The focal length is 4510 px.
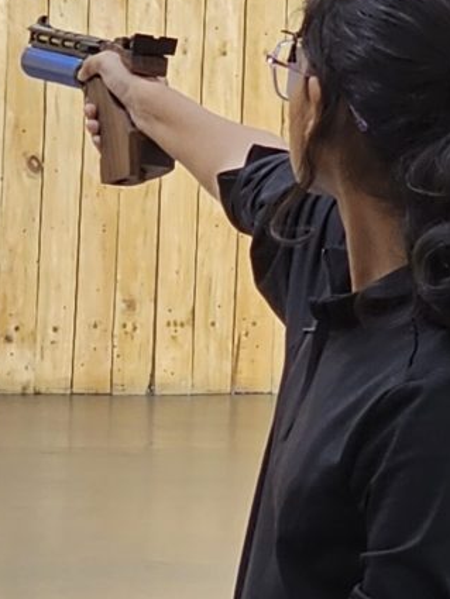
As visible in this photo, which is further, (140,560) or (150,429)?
(150,429)

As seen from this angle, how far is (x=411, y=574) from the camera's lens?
2.84 metres

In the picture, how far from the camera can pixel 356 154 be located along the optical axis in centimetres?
307

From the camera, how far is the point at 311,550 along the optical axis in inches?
118

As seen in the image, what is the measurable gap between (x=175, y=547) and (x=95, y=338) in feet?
14.4

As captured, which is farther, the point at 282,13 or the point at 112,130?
the point at 282,13

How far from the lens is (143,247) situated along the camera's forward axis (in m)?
14.8

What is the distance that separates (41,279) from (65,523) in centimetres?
386

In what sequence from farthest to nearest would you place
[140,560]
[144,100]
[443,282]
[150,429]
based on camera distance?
1. [150,429]
2. [140,560]
3. [144,100]
4. [443,282]

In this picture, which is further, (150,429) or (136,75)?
(150,429)

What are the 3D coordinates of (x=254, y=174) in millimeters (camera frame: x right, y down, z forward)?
(26, -109, 3937)

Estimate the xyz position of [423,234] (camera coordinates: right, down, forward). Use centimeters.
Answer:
(13, -4, 293)

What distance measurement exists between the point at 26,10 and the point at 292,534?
1155cm

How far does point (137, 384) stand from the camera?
14.9 metres

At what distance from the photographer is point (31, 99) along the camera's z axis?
1460 centimetres

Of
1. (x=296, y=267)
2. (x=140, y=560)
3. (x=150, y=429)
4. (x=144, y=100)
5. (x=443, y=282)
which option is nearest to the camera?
(x=443, y=282)

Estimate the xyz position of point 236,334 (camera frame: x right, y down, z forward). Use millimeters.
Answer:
(38, 118, 15073)

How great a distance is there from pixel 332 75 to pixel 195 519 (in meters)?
8.06

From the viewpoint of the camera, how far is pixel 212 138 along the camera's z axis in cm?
434

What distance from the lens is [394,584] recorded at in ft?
9.34

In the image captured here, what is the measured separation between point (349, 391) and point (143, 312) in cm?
1183

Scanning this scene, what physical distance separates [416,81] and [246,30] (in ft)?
39.1

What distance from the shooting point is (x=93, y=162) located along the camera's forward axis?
14.7 metres
